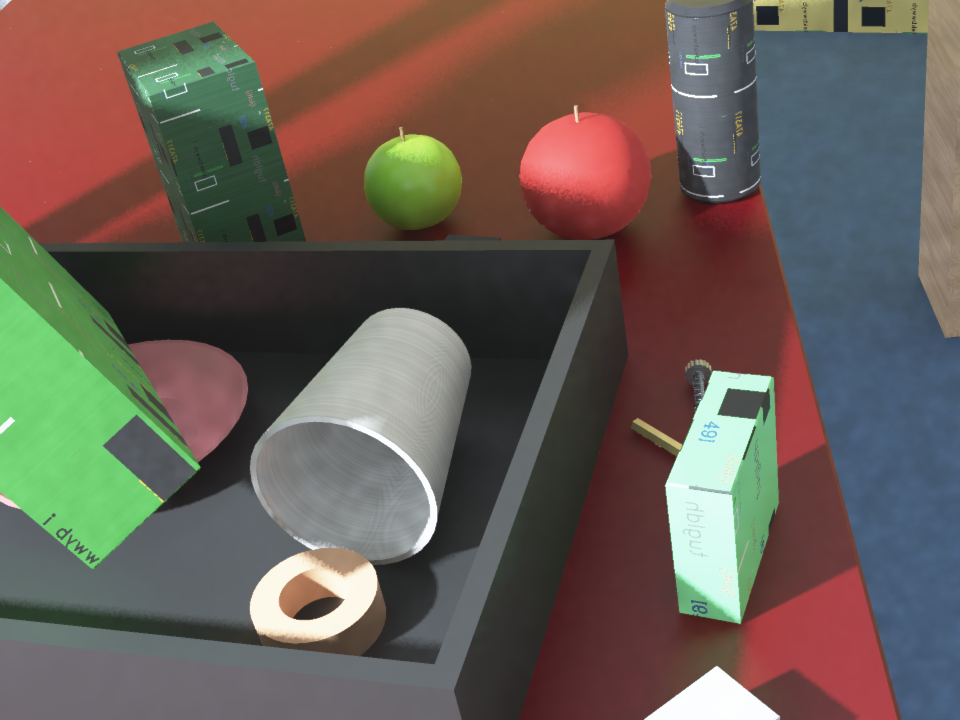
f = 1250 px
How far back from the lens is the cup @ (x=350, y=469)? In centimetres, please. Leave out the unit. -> 62.8
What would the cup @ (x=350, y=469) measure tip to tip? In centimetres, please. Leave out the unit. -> 12.1
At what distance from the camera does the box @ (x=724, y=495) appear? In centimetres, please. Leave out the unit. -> 48.9
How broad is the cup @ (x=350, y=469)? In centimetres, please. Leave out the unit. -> 8.0
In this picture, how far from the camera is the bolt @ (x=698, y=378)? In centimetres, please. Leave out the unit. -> 65.7
